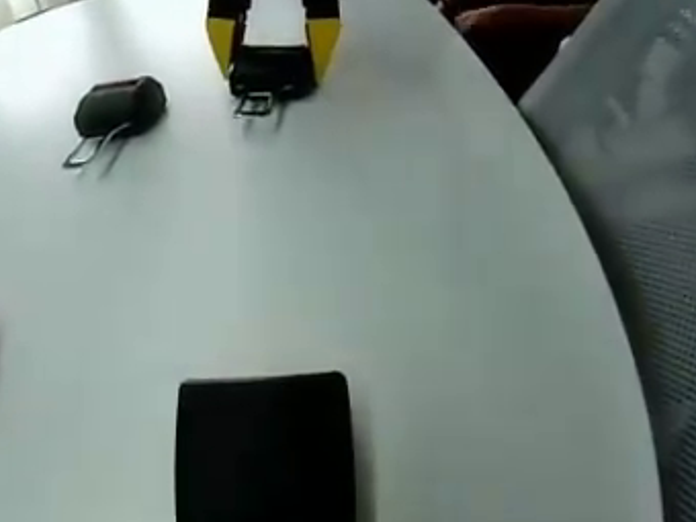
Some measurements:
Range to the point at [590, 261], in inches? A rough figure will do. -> Maybe 8 inches.
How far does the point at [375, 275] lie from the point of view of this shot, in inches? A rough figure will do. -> That's 7 inches.
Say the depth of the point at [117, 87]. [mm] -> I'd say 233 millimetres.
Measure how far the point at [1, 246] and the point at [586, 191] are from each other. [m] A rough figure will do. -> Best guess: 0.35 metres.
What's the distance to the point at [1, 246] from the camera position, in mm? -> 182 millimetres.
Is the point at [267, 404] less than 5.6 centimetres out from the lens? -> No.
